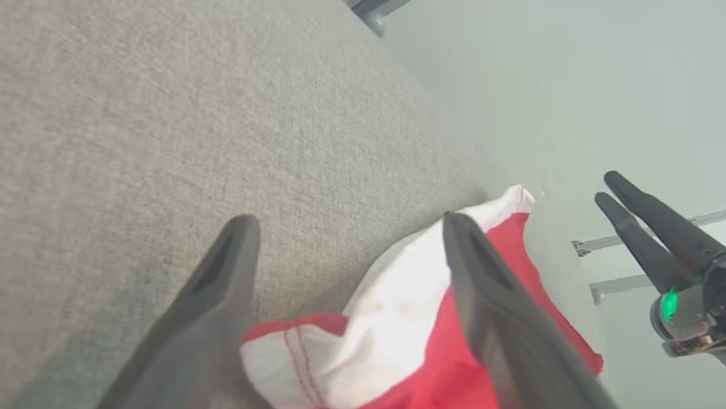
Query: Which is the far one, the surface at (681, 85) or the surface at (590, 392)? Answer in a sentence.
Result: That would be the surface at (681, 85).
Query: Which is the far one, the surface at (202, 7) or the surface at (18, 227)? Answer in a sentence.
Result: That would be the surface at (202, 7).
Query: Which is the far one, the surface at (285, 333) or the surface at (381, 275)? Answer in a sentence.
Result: That would be the surface at (381, 275).
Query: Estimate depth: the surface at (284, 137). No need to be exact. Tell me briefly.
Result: Somewhere near 19 centimeters.
